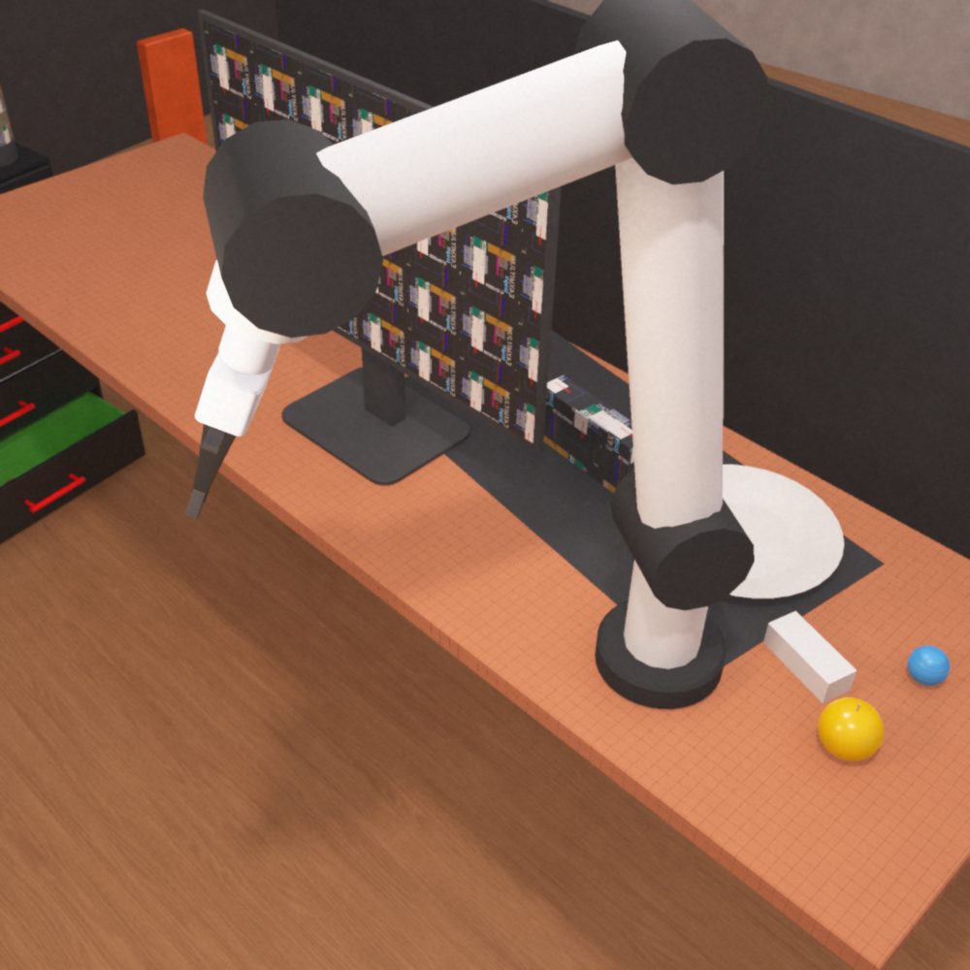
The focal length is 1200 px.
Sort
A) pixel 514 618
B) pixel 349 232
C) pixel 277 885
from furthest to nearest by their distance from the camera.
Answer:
pixel 277 885 > pixel 514 618 > pixel 349 232

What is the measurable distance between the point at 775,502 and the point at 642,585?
0.372m

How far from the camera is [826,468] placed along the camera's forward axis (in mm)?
1873

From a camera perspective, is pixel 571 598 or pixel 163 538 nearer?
pixel 571 598

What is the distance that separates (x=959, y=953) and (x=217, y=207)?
1.666 meters

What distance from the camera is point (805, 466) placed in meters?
1.902

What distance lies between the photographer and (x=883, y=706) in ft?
4.176

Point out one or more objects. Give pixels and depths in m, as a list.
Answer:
- block (809, 657): 1.282 m
- ball (928, 665): 1.270 m

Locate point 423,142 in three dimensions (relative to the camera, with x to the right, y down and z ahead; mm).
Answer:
(-41, -229, 804)

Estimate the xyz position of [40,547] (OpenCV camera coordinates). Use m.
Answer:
(-0.924, 0.130, 2.497)

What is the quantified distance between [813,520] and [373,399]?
0.588m

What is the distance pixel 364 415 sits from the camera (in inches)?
63.95

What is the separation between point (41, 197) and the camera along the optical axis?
6.898ft

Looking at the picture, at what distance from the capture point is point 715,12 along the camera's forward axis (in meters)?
4.662

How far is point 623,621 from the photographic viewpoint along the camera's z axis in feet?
4.299

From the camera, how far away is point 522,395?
1.364 m

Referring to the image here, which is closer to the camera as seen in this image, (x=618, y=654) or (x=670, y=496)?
(x=670, y=496)

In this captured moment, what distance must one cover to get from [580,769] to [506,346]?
100.9 cm
